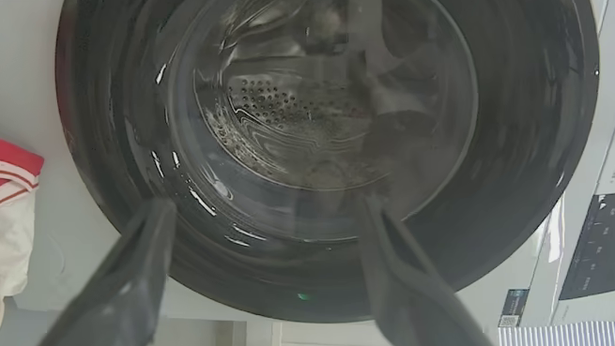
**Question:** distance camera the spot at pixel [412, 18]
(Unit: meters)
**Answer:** 0.425 m

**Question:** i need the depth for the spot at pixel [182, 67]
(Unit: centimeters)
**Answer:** 45.7 cm

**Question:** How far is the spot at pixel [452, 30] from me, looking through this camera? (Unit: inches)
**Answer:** 16.3 in

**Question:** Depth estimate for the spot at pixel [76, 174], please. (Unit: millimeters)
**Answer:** 521 mm

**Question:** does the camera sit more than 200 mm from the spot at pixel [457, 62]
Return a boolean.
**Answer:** true

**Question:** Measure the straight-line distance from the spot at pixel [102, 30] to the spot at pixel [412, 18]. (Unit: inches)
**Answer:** 11.1 in

